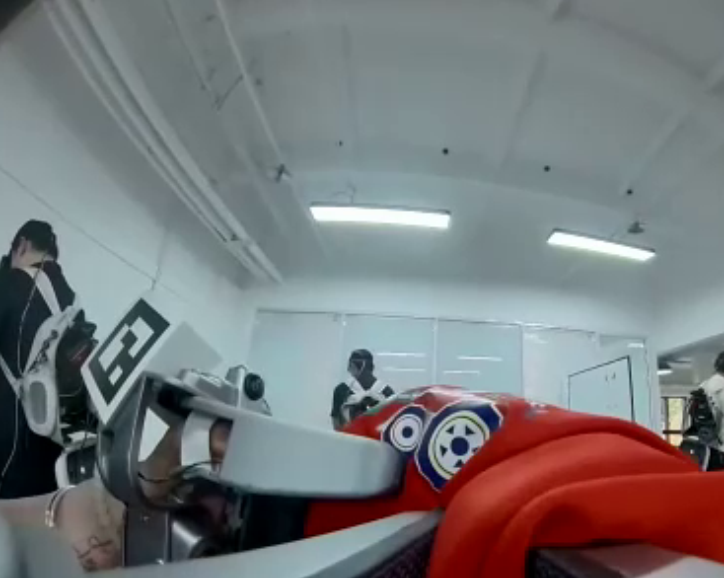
<question>Does pixel (308, 107) or pixel (506, 290) sit farther from the camera? Reply in plain English.</question>
<answer>My answer is pixel (506, 290).</answer>
<question>Which of pixel (515, 217) and pixel (279, 287) is at the greater distance from the camera? Reply in plain English.</question>
<answer>Farther: pixel (279, 287)</answer>
<question>Which is farther away in this picture, pixel (488, 271) or pixel (466, 143)? Reply in plain English.</question>
<answer>The more distant is pixel (488, 271).</answer>
